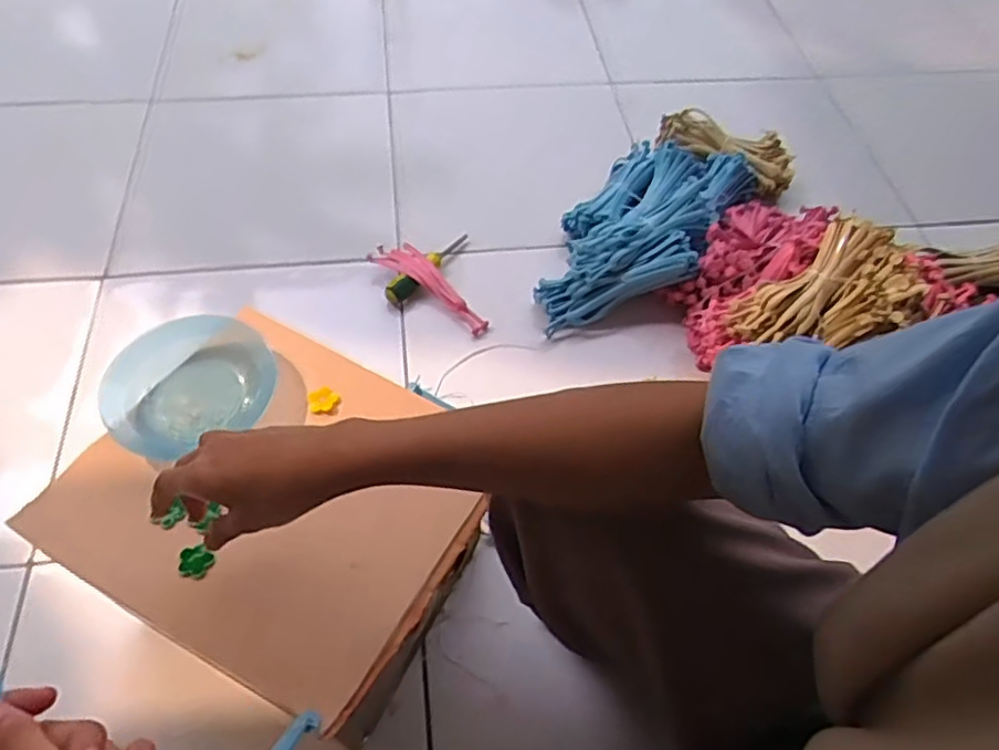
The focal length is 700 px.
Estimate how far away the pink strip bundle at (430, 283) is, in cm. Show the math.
Opposite edges: (377, 248), (488, 327)
Real size ≈ 18.4 cm
Size in pixels = √((488 - 377)² + (327 - 248)²) = 136 px
Distance = focal length · real size / size in pixels = 700 · 18.4 / 136 = 94.7 cm
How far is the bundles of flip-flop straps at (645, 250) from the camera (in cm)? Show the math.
Opposite edges: (724, 154), (547, 337)
Real size ≈ 35.7 cm
Size in pixels = √((724 - 547)² + (337 - 154)²) = 255 px
Distance = focal length · real size / size in pixels = 700 · 35.7 / 255 = 98.0 cm
